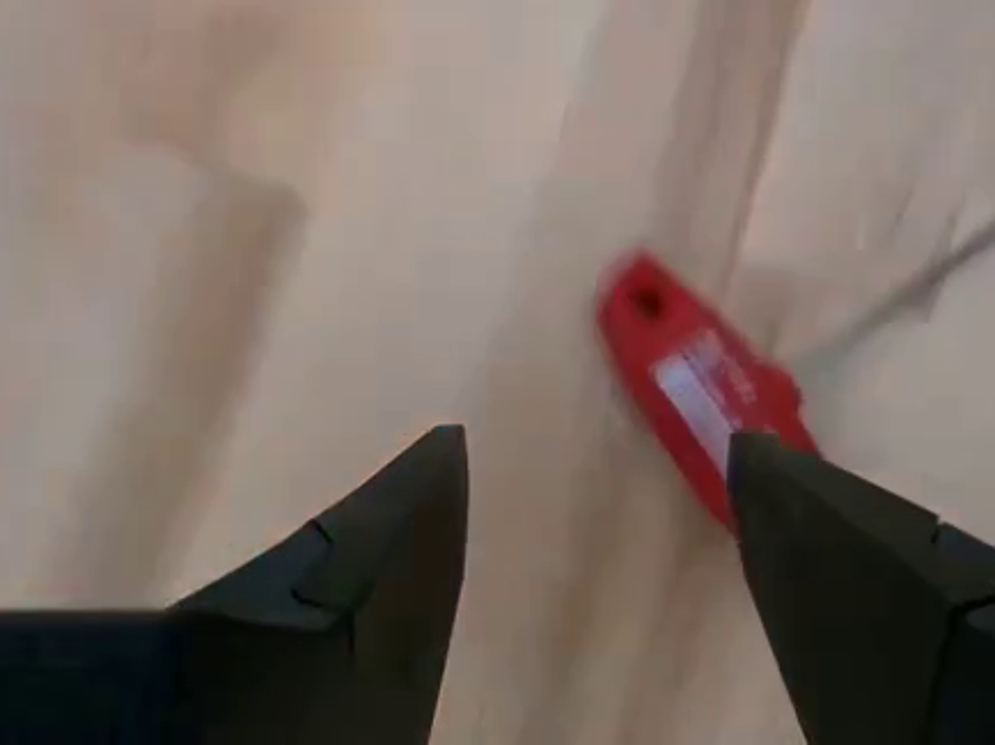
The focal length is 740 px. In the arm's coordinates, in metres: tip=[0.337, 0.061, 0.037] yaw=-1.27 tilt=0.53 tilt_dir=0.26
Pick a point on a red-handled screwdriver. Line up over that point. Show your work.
Red-handled screwdriver: pixel (700, 388)
Where the gripper would land: (582, 460)
Error right in the picture: about 0.020 m
Error up in the picture: about 0.014 m
Picture right, in the arm's axes = (cos(yaw), sin(yaw)) = (cos(-1.27), sin(-1.27)) = (0.296, -0.955)
Picture up, in the arm's axes = (-sin(yaw), cos(yaw)) = (0.955, 0.296)
Move = error right * picture right + error up * picture up = 0.020 * (0.296, -0.955) + 0.014 * (0.955, 0.296) = (0.019, -0.015) m
Goal = tip + move = (0.337, 0.061) + (0.019, -0.015) = (0.356, 0.046) m
Length of the move = sqrt(0.019^2 + (-0.015)^2) = 0.024 m
Already lined up (within 0.02 m)? 0.024 >= 0.02, so no
